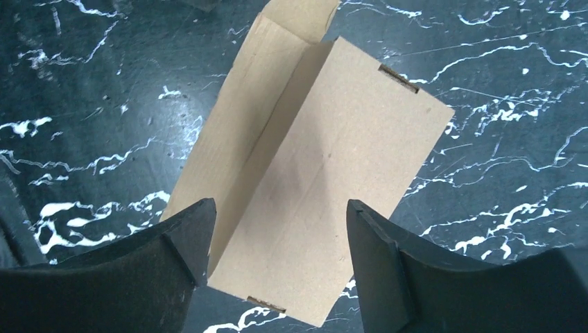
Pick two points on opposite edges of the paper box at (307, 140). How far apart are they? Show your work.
True size ≈ 17.7 cm
Opposite edges: (216, 288), (363, 52)
Size in pixels = √((363 − 216)² + (288 − 52)²) = 278 px
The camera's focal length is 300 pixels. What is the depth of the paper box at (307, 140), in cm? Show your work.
Depth = focal length × true size ÷ size in pixels = 300 × 17.7 ÷ 278 = 19.1 cm
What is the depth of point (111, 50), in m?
0.21
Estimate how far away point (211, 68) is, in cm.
21.8
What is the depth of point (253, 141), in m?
0.23
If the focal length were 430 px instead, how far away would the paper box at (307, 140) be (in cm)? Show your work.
Depth = focal length × true size ÷ size in pixels = 430 × 17.7 ÷ 278 = 27.4 cm
